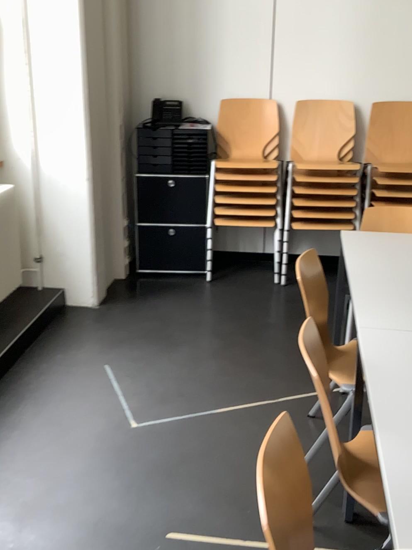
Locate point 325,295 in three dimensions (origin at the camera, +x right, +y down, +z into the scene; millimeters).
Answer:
(481, 84, 2682)

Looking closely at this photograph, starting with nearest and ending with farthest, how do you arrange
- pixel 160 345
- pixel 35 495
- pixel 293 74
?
pixel 35 495, pixel 160 345, pixel 293 74

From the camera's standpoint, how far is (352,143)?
4633mm

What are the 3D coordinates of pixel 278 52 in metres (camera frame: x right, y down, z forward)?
(0.50, -1.54, 4.60)

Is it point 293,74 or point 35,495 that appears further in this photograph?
point 293,74

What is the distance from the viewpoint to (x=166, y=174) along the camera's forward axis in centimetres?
458

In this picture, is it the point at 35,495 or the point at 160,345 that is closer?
the point at 35,495

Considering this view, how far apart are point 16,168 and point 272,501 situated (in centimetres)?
315

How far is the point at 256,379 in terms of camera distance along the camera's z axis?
3.31 meters

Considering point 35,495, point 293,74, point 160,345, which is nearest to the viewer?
point 35,495

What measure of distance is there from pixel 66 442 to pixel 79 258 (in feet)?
4.97

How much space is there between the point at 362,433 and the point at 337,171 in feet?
8.65

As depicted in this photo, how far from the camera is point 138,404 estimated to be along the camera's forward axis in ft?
10.1

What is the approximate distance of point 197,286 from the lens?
4.56 m

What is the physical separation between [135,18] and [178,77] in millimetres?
501

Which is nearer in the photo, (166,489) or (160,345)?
(166,489)

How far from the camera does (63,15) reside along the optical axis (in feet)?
11.9

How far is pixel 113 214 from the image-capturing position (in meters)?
4.55

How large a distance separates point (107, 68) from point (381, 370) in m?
3.15

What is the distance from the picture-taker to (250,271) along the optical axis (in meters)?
4.83

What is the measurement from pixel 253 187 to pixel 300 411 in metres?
1.90

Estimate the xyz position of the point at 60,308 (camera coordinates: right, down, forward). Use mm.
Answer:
(-893, 205, 4111)

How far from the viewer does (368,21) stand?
4465 millimetres
